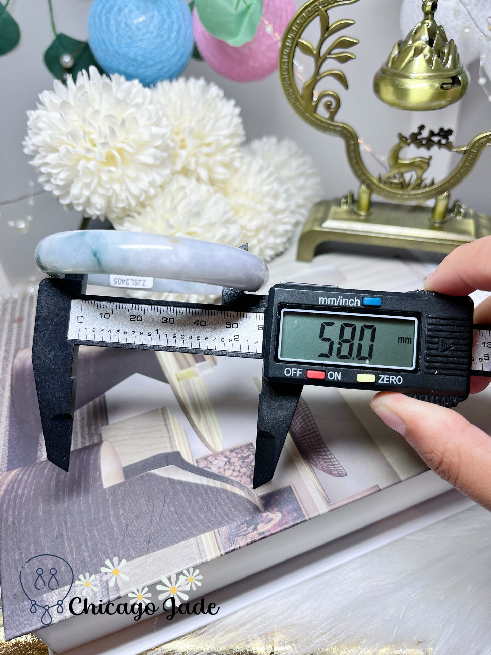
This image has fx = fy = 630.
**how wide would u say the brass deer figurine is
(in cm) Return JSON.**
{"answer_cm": 2.6}

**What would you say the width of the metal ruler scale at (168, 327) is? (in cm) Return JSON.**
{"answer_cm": 1.5}

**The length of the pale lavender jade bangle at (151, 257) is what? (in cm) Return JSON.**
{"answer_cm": 6.9}

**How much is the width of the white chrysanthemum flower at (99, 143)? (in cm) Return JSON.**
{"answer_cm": 6.1}

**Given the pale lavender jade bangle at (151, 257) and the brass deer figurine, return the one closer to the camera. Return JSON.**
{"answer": "pale lavender jade bangle"}

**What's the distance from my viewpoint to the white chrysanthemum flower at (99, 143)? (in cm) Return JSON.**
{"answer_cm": 25.6}

